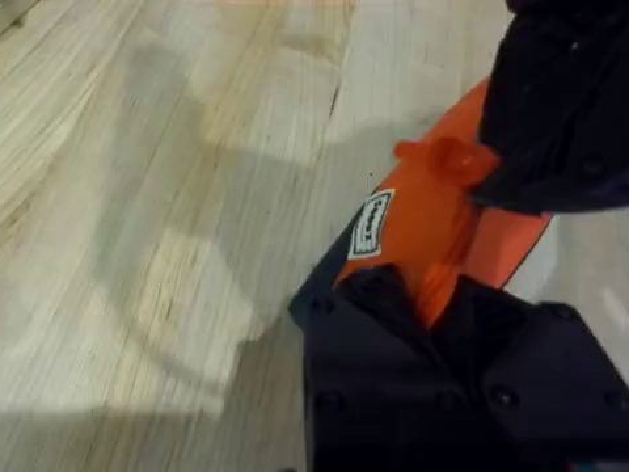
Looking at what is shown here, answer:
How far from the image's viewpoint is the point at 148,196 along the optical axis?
0.825ft

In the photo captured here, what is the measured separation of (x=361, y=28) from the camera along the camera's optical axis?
35.7 cm

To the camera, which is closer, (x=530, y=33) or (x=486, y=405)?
(x=486, y=405)

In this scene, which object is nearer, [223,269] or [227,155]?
[223,269]

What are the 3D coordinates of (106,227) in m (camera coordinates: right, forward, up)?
(-0.105, 0.238, 0.004)

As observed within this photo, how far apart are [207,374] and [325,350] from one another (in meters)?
0.120

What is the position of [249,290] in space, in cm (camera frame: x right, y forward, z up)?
(-3.4, 24.6, -2.8)

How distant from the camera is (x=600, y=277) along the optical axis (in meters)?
0.323

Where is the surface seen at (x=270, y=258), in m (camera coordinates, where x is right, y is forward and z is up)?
(-0.024, 0.257, -0.012)

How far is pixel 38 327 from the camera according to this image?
20.9 centimetres

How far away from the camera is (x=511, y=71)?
0.525 ft

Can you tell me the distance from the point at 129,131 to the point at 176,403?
0.150 meters

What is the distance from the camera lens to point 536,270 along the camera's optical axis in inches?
12.12

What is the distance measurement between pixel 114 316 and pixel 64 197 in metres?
0.068

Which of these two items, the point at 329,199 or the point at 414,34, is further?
the point at 414,34

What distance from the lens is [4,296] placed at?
0.210m

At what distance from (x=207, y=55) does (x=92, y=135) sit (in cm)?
9.3

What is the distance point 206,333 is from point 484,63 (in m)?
0.301

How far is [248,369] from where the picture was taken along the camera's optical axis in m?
0.229

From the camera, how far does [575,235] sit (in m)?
0.332

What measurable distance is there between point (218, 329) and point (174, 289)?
0.098 feet

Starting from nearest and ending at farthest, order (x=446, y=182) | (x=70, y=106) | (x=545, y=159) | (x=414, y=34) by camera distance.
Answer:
(x=545, y=159), (x=446, y=182), (x=70, y=106), (x=414, y=34)

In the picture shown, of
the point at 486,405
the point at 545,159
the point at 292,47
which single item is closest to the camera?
the point at 486,405
